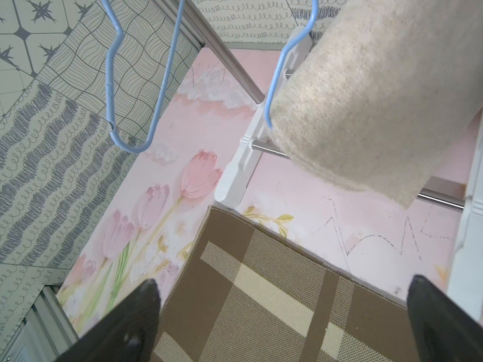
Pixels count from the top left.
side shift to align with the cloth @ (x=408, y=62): 3 in to the right
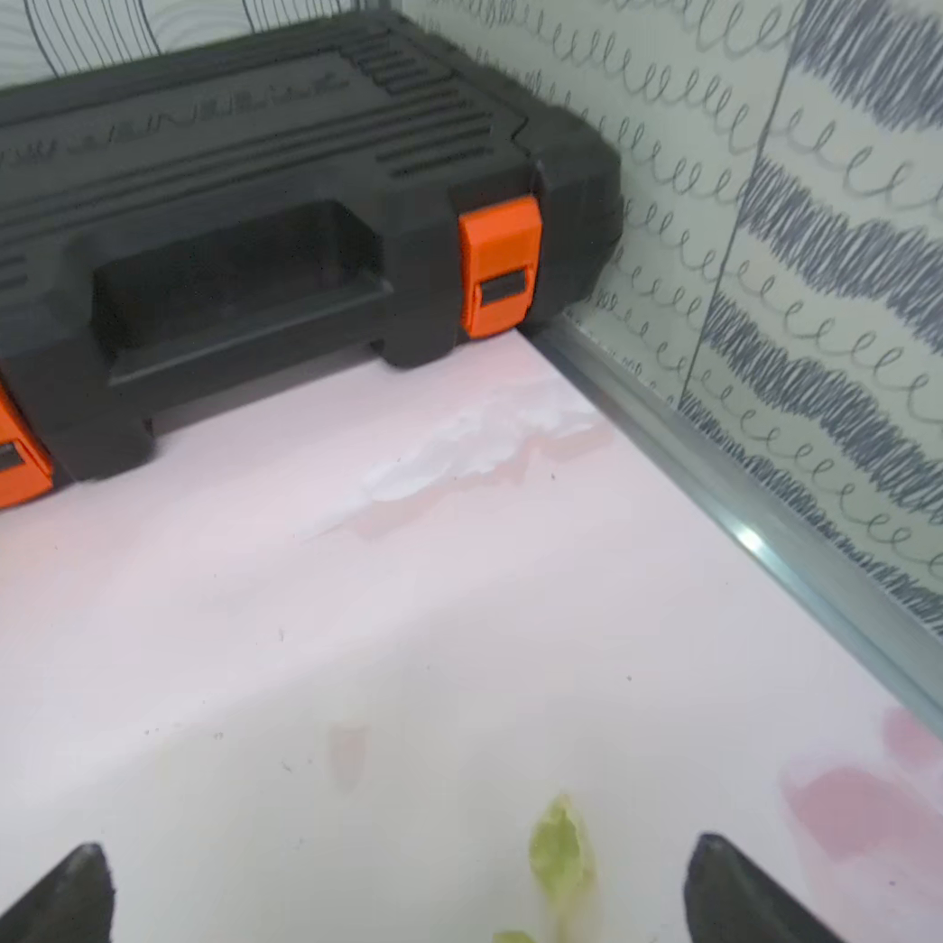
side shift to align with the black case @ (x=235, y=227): 3 in to the left
